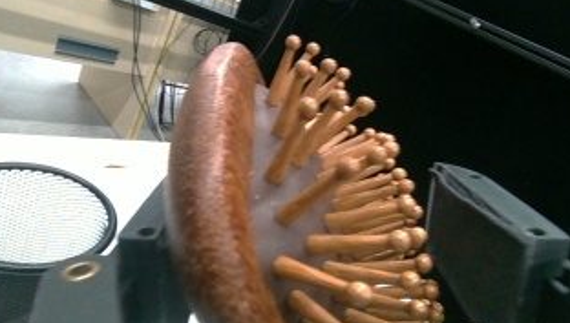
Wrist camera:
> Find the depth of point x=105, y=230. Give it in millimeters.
232 mm
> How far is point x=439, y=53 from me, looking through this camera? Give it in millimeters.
1219 mm
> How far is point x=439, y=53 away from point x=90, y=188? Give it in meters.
1.188 m
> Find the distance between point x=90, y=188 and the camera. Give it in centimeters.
25.0 cm
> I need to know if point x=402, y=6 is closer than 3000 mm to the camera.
Yes
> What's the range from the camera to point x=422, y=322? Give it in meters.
0.083 m
